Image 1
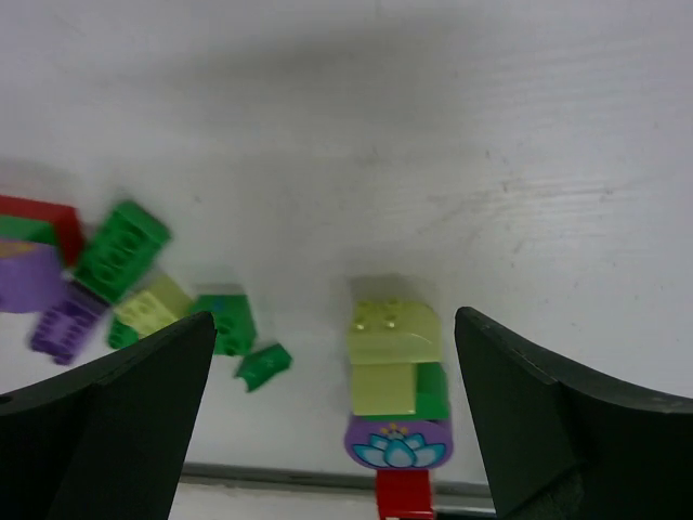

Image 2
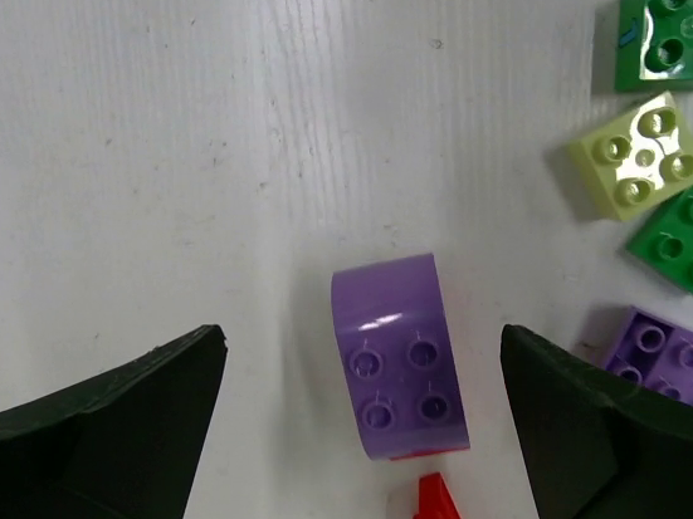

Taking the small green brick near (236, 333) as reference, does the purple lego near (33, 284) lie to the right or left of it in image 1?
left
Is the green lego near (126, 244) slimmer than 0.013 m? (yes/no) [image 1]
no
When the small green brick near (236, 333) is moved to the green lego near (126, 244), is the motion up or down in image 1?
up
